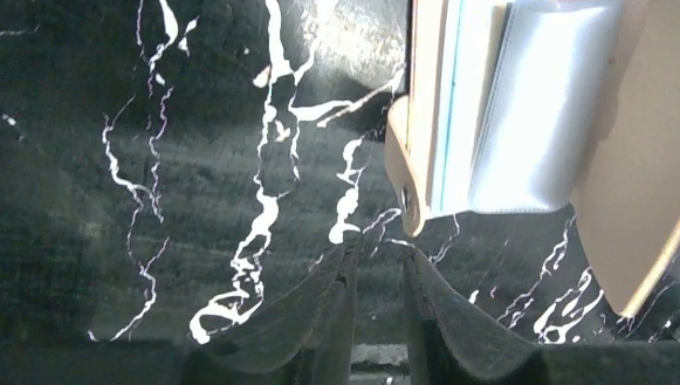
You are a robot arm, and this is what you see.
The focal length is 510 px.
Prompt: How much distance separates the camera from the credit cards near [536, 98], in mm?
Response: 185 millimeters.

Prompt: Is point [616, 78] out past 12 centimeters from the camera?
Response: Yep.

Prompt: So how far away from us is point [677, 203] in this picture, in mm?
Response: 151 millimeters.

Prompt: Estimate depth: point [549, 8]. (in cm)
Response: 16.7 centimeters.

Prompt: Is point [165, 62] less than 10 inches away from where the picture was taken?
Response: Yep.

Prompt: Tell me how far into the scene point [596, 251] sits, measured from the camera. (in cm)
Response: 19.0 centimeters.

